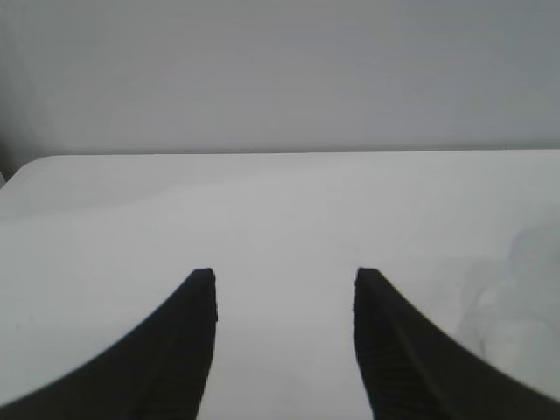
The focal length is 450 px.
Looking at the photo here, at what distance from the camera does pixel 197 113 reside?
1.409 feet

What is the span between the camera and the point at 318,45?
38.9cm

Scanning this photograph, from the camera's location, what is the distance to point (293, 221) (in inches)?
14.70

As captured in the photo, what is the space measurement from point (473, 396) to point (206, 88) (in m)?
0.383

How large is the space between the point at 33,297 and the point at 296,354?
0.184 m

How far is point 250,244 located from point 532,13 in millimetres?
296

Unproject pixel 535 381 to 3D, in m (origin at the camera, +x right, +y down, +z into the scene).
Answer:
(0.141, 0.103, 0.256)

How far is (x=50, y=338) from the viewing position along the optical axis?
283mm

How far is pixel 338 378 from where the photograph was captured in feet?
0.849

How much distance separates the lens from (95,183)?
0.423m

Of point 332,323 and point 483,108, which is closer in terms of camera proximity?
point 332,323

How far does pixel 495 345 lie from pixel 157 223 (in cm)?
26.2

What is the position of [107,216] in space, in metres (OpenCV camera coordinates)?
(-0.150, 0.015, 0.382)

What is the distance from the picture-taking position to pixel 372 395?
0.345 feet

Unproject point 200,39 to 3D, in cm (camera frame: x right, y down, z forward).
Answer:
(-7.2, -13.5, 38.5)

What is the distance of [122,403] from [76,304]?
0.894 feet

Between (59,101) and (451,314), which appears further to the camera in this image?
(59,101)

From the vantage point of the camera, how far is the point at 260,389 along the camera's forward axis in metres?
0.254

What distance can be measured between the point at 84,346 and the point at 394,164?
308mm

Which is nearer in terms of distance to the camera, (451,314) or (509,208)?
(451,314)

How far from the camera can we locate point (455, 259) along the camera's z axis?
0.336 m
